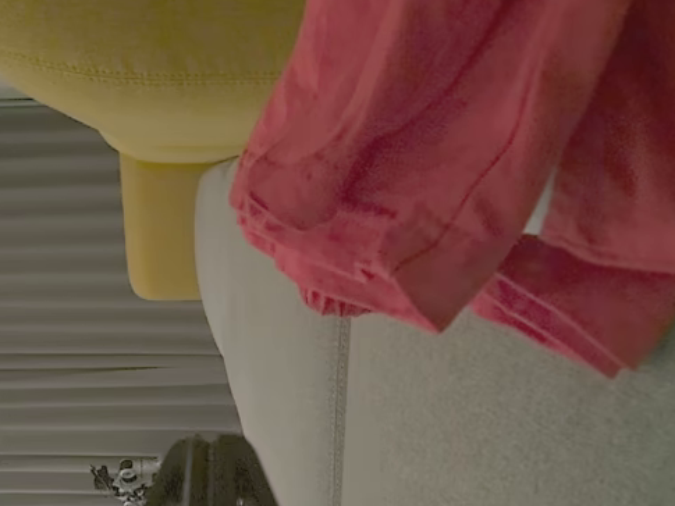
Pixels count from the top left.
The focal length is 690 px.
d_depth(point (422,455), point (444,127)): 133 mm
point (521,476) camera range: 224 mm
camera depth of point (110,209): 3738 mm
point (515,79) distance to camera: 151 mm
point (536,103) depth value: 143 mm
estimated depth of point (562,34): 139 mm
